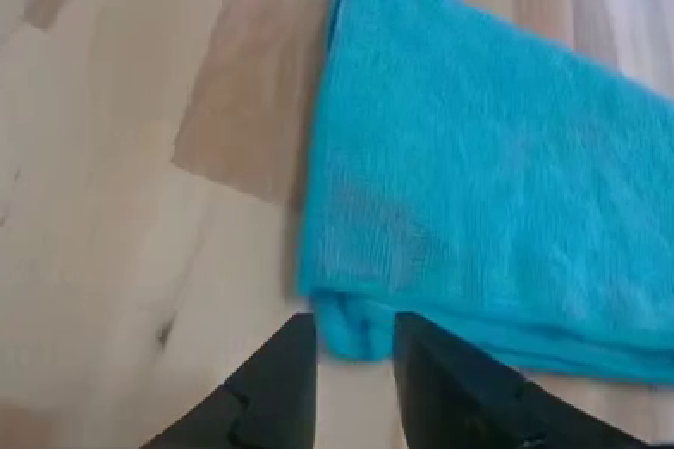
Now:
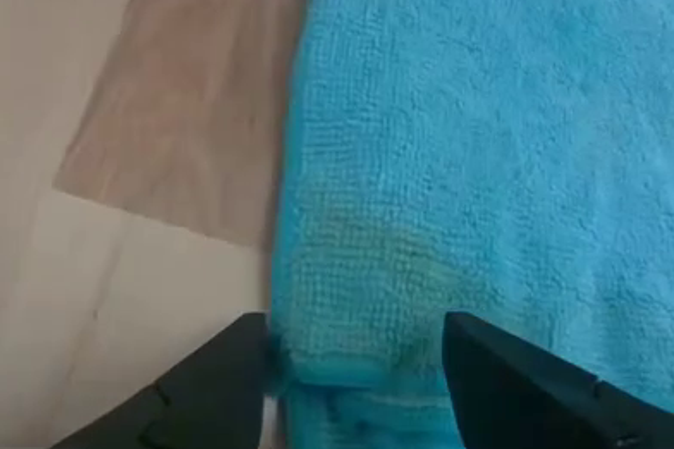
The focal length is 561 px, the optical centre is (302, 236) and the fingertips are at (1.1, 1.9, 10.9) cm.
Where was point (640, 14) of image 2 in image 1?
[547, 69]
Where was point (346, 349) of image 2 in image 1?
[353, 271]
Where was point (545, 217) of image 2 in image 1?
[480, 201]
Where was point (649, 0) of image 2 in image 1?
[553, 59]
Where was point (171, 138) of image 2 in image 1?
[240, 133]
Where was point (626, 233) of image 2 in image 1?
[533, 216]
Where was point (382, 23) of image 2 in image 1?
[377, 66]
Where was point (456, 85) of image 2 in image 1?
[424, 111]
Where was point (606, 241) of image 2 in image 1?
[519, 220]
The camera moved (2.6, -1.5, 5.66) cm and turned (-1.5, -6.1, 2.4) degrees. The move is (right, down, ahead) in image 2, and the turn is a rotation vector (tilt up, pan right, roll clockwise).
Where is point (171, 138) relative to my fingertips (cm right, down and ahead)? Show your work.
In image 1: (240, 133)
Lens distortion: small
With the camera's turn undone = (240, 133) rotated by (1.5, 6.1, -2.4) degrees = (295, 120)
Disparity in x = 295 - 171 = 124 px
Pixels from centre = 295 - 302 = -7 px
Depth = (focal length × move right - pixels from centre × move ahead) / disparity = (561 × 2.6 - (-7) × 5.66) / 124 = (1458.6 - (-39.62)) / 124 = 1498.22 / 124 = 12.1 cm
Right of the camera = (x - centre x) × depth / focal length = (171 - 302) × 12.1 / 561 = -2.8 cm
Down from the camera = (y - centre y) × depth / focal length = (138 - 236) × 12.1 / 561 = -2.1 cm
Offset = (right, down, depth) - fingertips = (-2.8, -2.1, 12.1) - (1.1, 1.9, 10.9) = (-3.9, -4.0, 1.2) cm
Between the fingers? no
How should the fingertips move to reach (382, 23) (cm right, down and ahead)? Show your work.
In image 1: (377, 66)
Lens distortion: small
With the camera's turn undone = (377, 66) rotated by (1.5, 6.1, -2.4) degrees = (432, 42)
Disparity in x = 432 - 382 = 50 px
Pixels from centre = 432 - 302 = 130 px
Depth = (focal length × move right - pixels from centre × move ahead) / disparity = (561 × 2.6 - 130 × 5.66) / 50 = (1458.6 - 735.8) / 50 = 722.8 / 50 = 14.5 cm
Right of the camera = (x - centre x) × depth / focal length = (382 - 302) × 14.5 / 561 = 2.1 cm
Down from the camera = (y - centre y) × depth / focal length = (23 - 236) × 14.5 / 561 = -5.5 cm
Offset = (right, down, depth) - fingertips = (2.1, -5.5, 14.5) - (1.1, 1.9, 10.9) = (1.0, -7.4, 3.6) cm
Between the fingers? no
